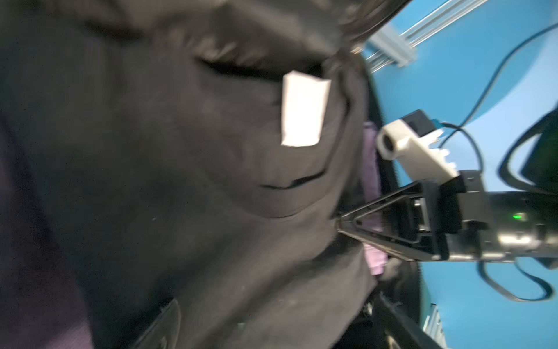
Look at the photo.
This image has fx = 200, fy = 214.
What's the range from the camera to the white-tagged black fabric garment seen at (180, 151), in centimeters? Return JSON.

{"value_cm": 10.1}

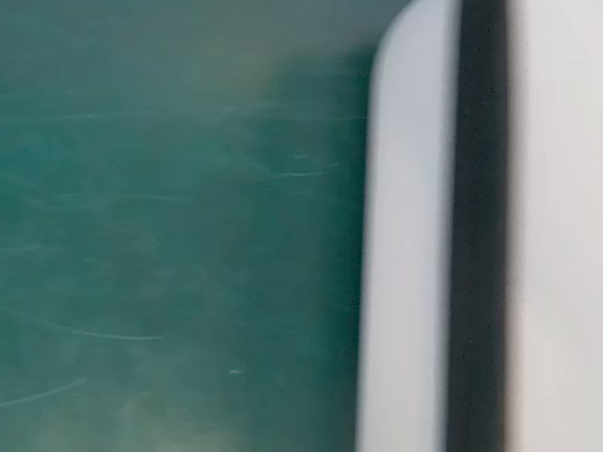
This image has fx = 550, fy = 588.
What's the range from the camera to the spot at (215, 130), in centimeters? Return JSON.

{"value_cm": 26.0}

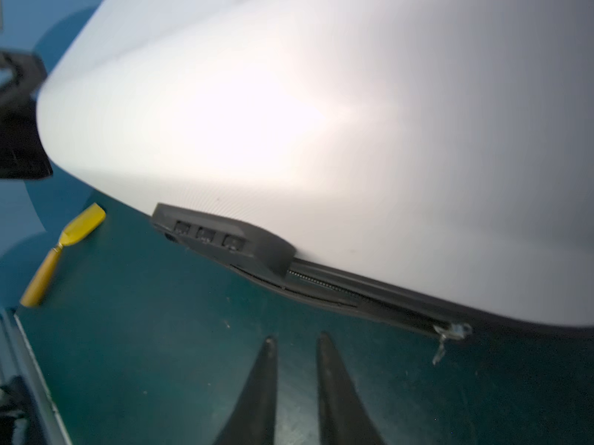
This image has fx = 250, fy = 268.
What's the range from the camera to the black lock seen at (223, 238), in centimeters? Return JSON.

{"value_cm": 9.6}

